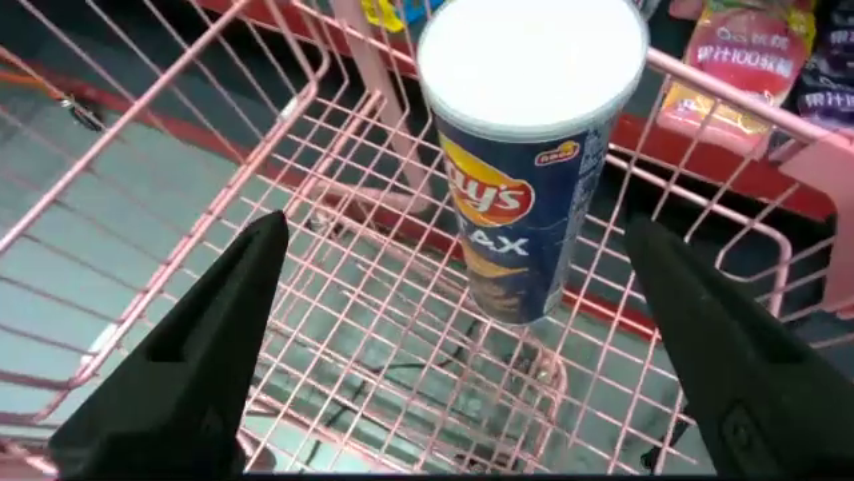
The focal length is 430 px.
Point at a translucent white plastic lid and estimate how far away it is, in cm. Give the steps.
Position in the image: (531, 62)
Opposite edges: (419, 70), (641, 70)
Span in the image = 641 − 419 = 222 px
True span ≈ 6.3 cm
Distance from the camera = focal length × true span ÷ span in the image = 430 × 6.3 ÷ 222 = 12.2 cm
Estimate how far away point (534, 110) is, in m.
0.12
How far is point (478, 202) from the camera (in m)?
0.16
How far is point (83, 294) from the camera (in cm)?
103.0
